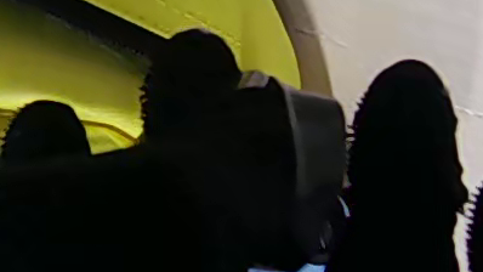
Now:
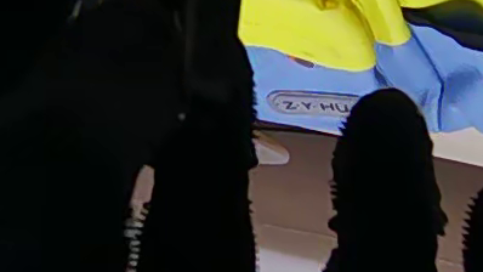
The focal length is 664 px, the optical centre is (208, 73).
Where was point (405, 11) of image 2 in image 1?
hidden
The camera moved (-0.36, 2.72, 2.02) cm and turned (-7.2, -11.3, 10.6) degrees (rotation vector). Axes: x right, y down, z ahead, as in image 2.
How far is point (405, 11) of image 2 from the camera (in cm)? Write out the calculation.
Match in image 1: hidden, so can't triangulate
Depth: about 27.7 cm
